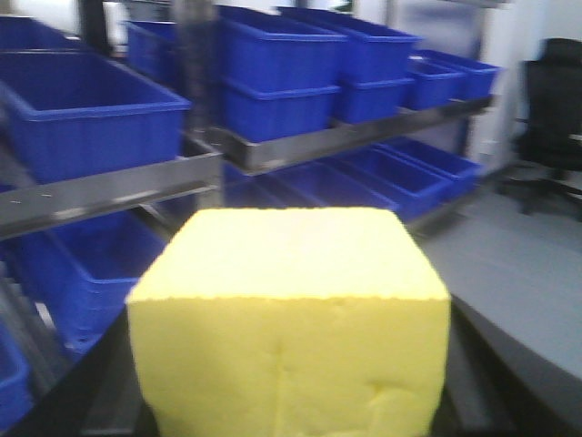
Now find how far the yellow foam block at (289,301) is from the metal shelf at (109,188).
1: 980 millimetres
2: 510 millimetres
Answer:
1
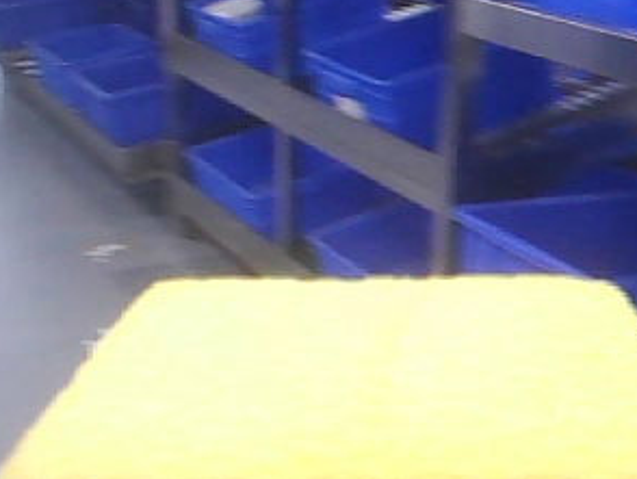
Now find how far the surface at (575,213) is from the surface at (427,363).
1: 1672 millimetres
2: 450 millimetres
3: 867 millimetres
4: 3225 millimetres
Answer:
1
